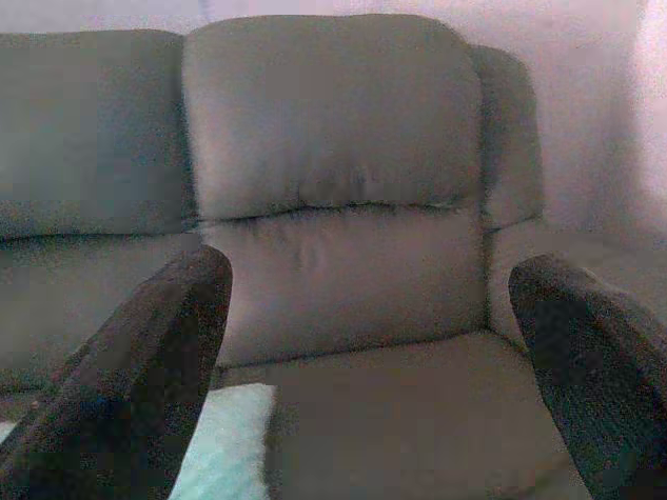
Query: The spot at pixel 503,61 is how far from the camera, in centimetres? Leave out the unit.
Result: 87.5
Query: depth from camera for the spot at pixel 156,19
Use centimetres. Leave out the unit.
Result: 88.5
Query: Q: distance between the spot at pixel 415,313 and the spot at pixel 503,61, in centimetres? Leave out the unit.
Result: 55.0
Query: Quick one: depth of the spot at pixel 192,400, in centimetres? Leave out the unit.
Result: 7.8
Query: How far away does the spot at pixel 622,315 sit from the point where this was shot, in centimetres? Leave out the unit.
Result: 7.0
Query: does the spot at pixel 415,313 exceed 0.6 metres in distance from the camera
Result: Yes
